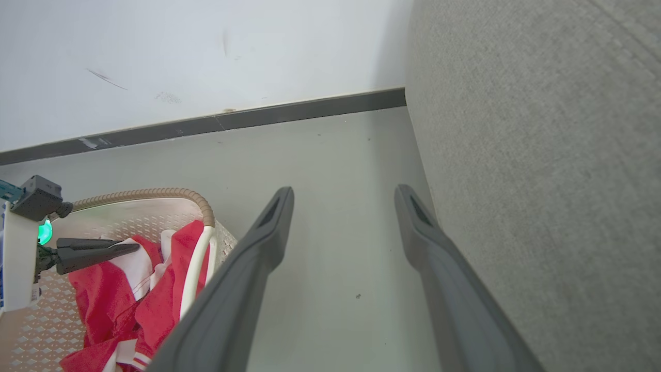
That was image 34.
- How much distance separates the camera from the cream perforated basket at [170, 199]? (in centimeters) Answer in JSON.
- {"result_cm": 31.1}
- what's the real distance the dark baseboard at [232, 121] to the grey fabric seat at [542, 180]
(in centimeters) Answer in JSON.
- {"result_cm": 54.8}
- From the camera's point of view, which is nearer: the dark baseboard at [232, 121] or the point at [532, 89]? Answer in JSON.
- {"result": "point at [532, 89]"}
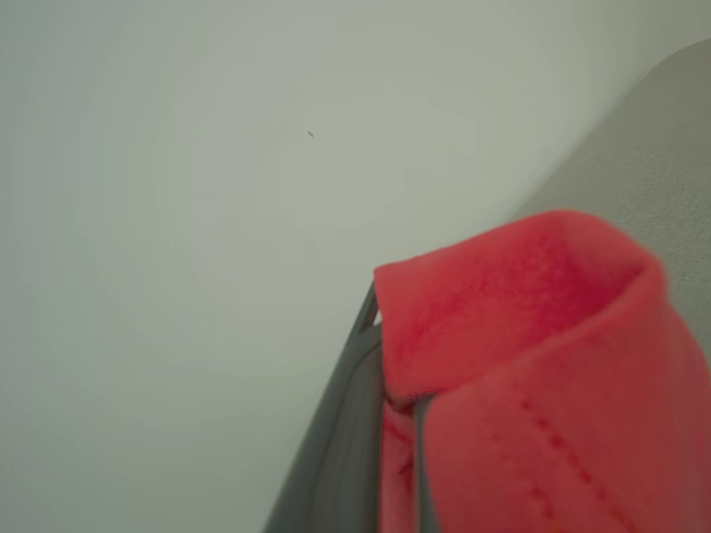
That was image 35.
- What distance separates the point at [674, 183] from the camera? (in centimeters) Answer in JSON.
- {"result_cm": 26.8}
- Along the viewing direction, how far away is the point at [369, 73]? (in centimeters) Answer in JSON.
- {"result_cm": 40.0}
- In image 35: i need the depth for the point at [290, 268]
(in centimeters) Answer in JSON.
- {"result_cm": 42.2}
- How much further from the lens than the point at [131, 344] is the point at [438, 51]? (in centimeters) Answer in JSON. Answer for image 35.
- {"result_cm": 6.0}
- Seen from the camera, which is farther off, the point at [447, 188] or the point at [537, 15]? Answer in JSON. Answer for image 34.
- {"result": "point at [447, 188]"}
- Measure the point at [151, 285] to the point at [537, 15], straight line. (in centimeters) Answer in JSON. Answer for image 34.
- {"result_cm": 46.2}
